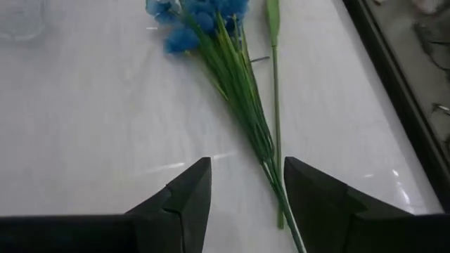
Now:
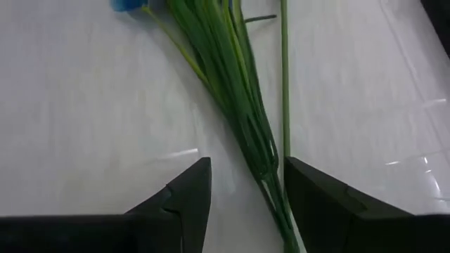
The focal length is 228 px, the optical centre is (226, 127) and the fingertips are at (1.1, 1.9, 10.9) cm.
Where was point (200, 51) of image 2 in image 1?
[223, 81]
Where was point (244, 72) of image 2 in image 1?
[252, 94]
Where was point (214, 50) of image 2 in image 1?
[233, 79]
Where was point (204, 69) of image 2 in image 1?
[226, 92]
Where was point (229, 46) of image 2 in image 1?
[243, 77]
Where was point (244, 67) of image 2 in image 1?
[252, 92]
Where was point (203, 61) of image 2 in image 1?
[225, 87]
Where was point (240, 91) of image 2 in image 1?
[250, 105]
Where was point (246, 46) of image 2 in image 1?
[252, 77]
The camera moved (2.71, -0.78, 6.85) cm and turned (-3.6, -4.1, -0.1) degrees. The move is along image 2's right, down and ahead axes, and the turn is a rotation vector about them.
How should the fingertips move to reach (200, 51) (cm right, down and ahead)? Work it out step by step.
Same point in image 1: (223, 81)
Lens distortion: small
Corrected for the turn = (223, 81) rotated by (3.6, 4.1, 0.1) degrees = (240, 66)
Disparity in x = 240 - 200 = 40 px
Pixels from centre = 240 - 226 = 14 px
Depth = (focal length * move right - pixels from centre * move ahead) / disparity = (228 * 2.71 - 14 * 6.85) / 40 = (617.88 - 95.9) / 40 = 521.98 / 40 = 13.0 cm
Right of the camera = (x - centre x) * depth / focal length = (200 - 226) * 13.0 / 228 = -1.5 cm
Down from the camera = (y - centre y) * depth / focal length = (51 - 127) * 13.0 / 228 = -4.3 cm
Offset = (right, down, depth) - fingertips = (-1.5, -4.3, 13.0) - (1.1, 1.9, 10.9) = (-2.6, -6.2, 2.1) cm
Between the fingers? no
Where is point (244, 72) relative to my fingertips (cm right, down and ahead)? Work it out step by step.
Same point in image 1: (252, 94)
Lens distortion: small
Corrected for the turn = (252, 94) rotated by (3.6, 4.1, 0.1) degrees = (269, 79)
Disparity in x = 269 - 244 = 25 px
Pixels from centre = 269 - 226 = 43 px
Depth = (focal length * move right - pixels from centre * move ahead) / disparity = (228 * 2.71 - 43 * 6.85) / 25 = (617.88 - 294.55) / 25 = 323.33 / 25 = 12.9 cm
Right of the camera = (x - centre x) * depth / focal length = (244 - 226) * 12.9 / 228 = 1.0 cm
Down from the camera = (y - centre y) * depth / focal length = (72 - 127) * 12.9 / 228 = -3.1 cm
Offset = (right, down, depth) - fingertips = (1.0, -3.1, 12.9) - (1.1, 1.9, 10.9) = (-0.1, -5.0, 2.0) cm
Between the fingers? no
